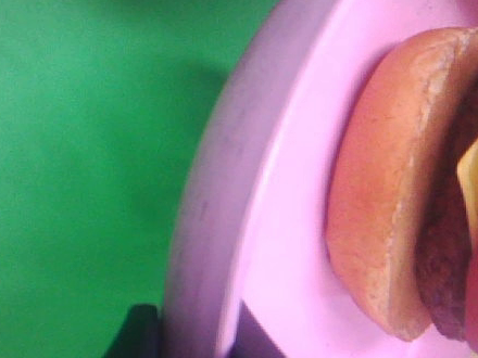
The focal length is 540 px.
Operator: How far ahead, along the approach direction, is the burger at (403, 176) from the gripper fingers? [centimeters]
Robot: 2.9
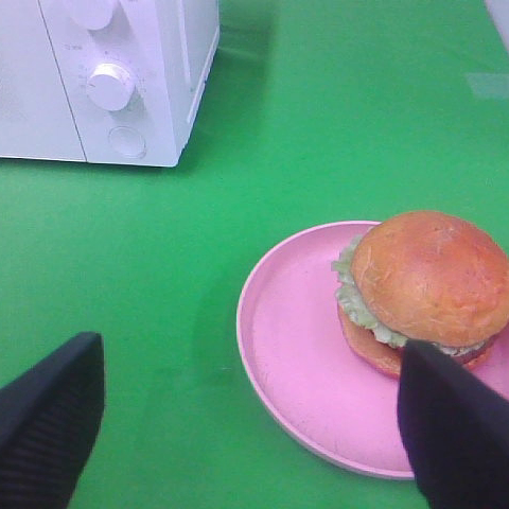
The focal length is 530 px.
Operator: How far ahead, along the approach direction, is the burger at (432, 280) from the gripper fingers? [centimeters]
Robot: 19.0
